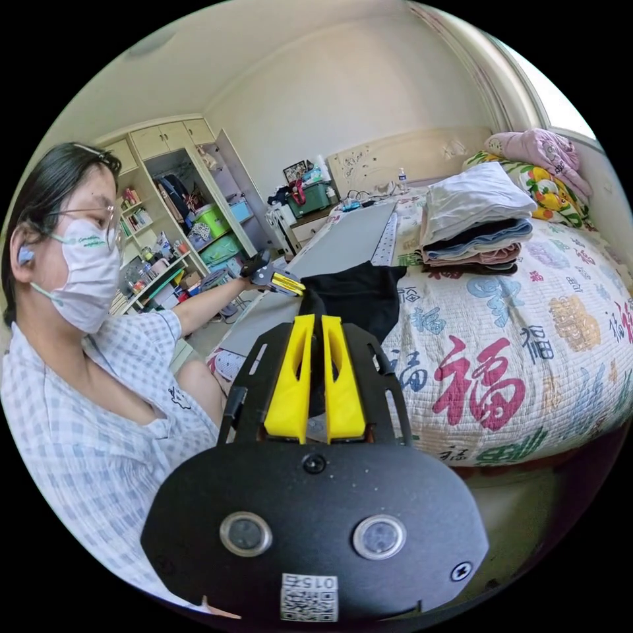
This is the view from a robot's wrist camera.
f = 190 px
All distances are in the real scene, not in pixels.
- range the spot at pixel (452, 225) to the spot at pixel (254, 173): 276 cm
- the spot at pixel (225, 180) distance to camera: 213 cm
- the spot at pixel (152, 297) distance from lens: 149 cm
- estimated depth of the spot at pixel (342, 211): 158 cm
